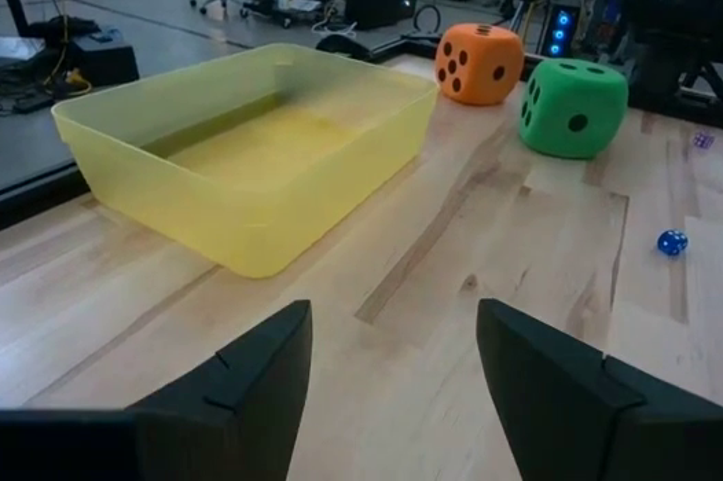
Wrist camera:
**Question:** Suppose someone pokes the bright green die near (576, 94) so it slides left in the picture; does it go toward the centre or away from the centre of the frame?
**Answer:** toward the centre

**Question:** Trimming one side off the image so that the part of the yellow tray near (237, 149) is cut out, which side goes, the left or right?
**Answer:** left

**Question:** Is the gripper's left side, from the camera's view, the side facing the bright green die near (576, 94)?
**Answer:** no

